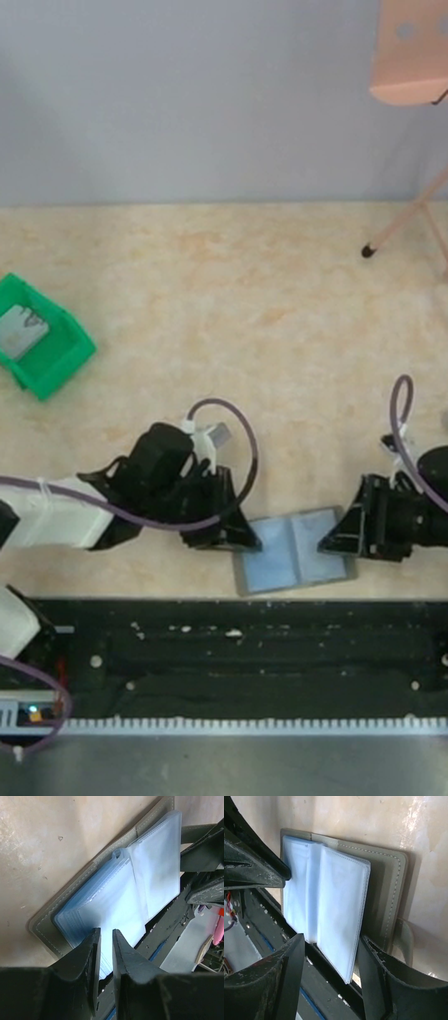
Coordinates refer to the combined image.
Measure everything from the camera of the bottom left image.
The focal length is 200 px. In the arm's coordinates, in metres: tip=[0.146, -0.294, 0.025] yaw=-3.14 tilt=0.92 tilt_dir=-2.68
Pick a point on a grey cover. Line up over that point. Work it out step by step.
Grey cover: at (55, 915)
Going straight down, the gripper lands at: (104, 934)
Error right in the picture: about -0.033 m
Error up in the picture: about 0.026 m
Picture right, in the arm's axes = (cos(yaw), sin(yaw)) = (cos(-3.14), sin(-3.14)) = (-1.000, -0.002)
Picture up, in the arm's axes = (-sin(yaw), cos(yaw)) = (0.002, -1.000)
Move = error right * picture right + error up * picture up = -0.033 * (-1.000, -0.002) + 0.026 * (0.002, -1.000) = (0.033, -0.026) m
New position = tip + move = (0.146, -0.294) + (0.033, -0.026) = (0.179, -0.320) m
Length of the move = sqrt(0.033^2 + (-0.026)^2) = 0.042 m
Already lined up (within 0.02 m)? 0.042 >= 0.02, so no
